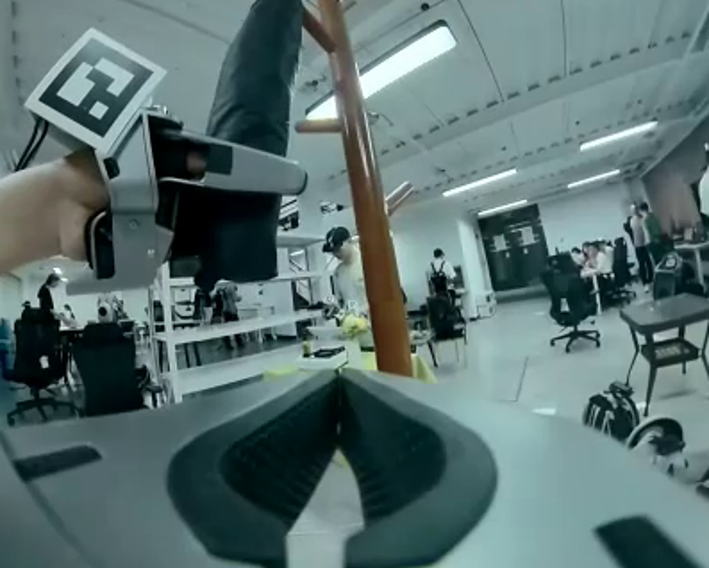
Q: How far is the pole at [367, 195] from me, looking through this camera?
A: 0.23 m
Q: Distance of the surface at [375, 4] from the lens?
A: 0.99 m
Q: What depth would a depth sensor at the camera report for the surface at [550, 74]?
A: 1.76 m
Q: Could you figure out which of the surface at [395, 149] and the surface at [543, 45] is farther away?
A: The surface at [395, 149]
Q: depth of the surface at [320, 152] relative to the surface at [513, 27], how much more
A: 1.63 m
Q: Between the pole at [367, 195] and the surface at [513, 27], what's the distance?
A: 2.32 m
